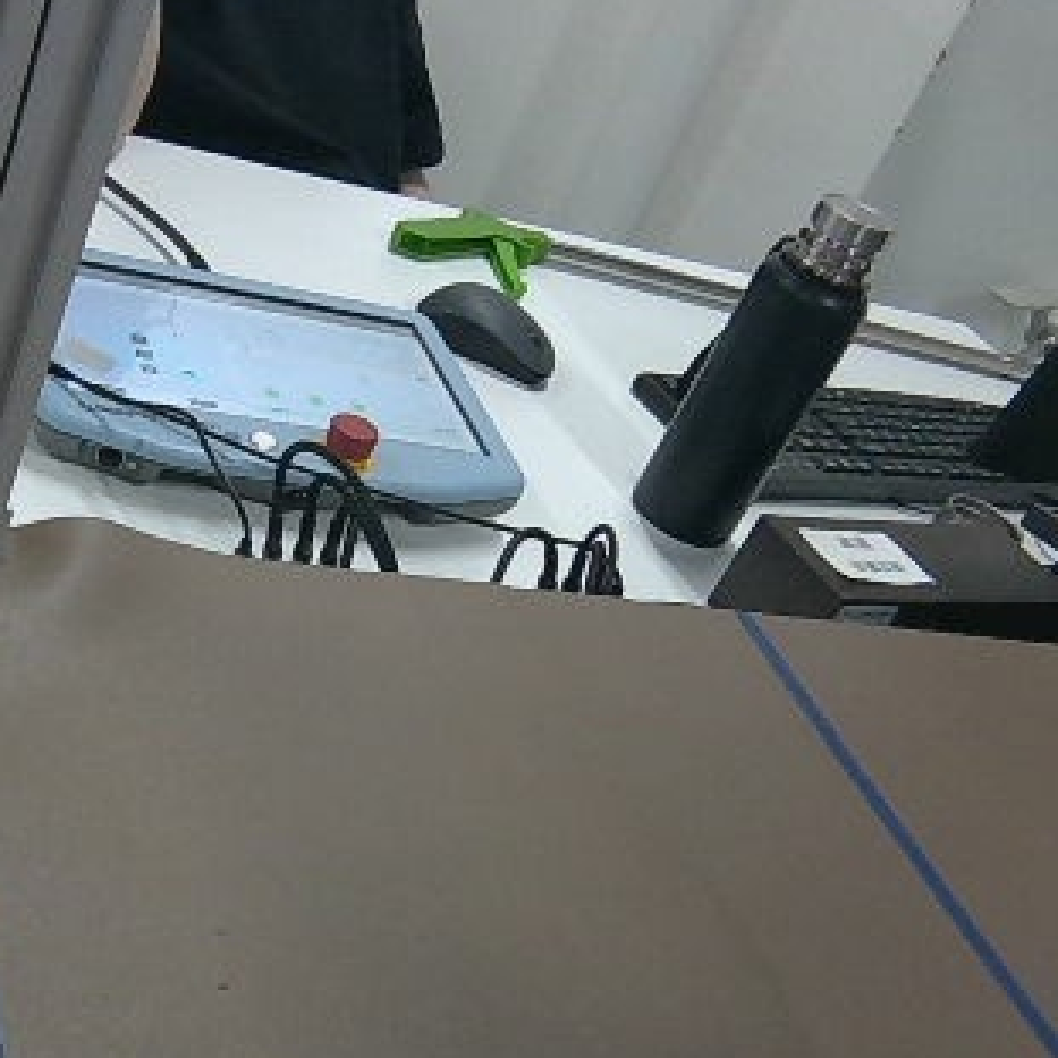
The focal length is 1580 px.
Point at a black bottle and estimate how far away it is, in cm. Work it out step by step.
Position in the image: (801, 304)
Endpoints: (664, 528), (865, 204)
Span in pixels = √((865 - 664)² + (528 - 204)²) = 381 px
Real span ≈ 23.0 cm
Depth = focal length · real span / span in pixels = 1580 · 23.0 / 381 = 95.4 cm
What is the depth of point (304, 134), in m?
1.41
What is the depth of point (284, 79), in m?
1.41
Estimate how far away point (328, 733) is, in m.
0.57
